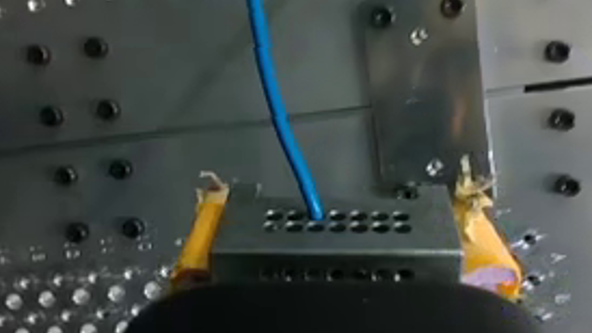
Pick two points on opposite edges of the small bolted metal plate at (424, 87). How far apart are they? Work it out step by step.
True size ≈ 5.2 cm
Edges: (366, 94), (480, 80)
Size in the image = sqrt((480 - 366)^2 + (94 - 80)^2) = 115 px
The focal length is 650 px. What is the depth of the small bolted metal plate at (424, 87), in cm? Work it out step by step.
Depth = focal length * true size / size in the image = 650 * 5.2 / 115 = 29.4 cm
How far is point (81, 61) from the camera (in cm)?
32.1
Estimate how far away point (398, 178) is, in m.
0.305
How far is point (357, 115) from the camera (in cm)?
30.6
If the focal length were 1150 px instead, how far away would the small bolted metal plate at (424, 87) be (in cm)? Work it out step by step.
Depth = focal length * true size / size in the image = 1150 * 5.2 / 115 = 52.0 cm
